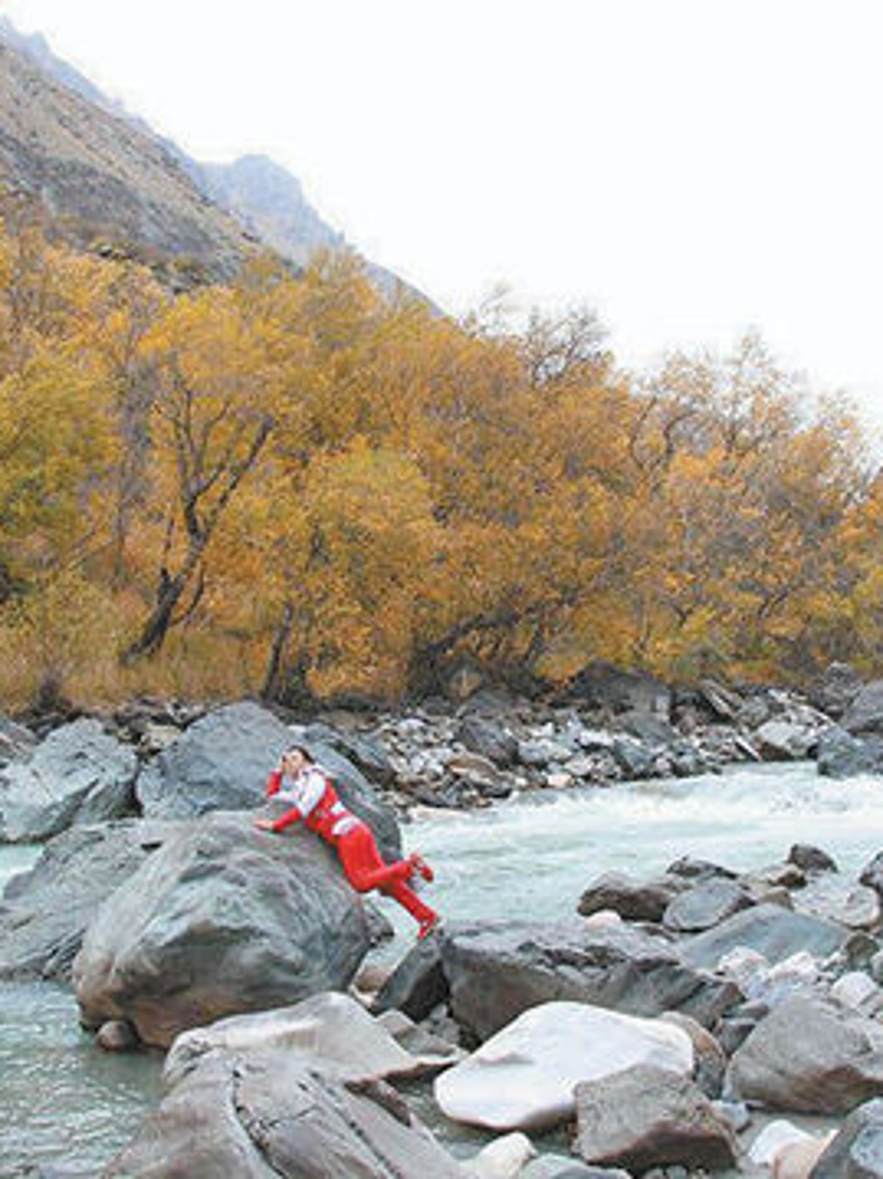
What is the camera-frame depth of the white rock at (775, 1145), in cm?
650.8
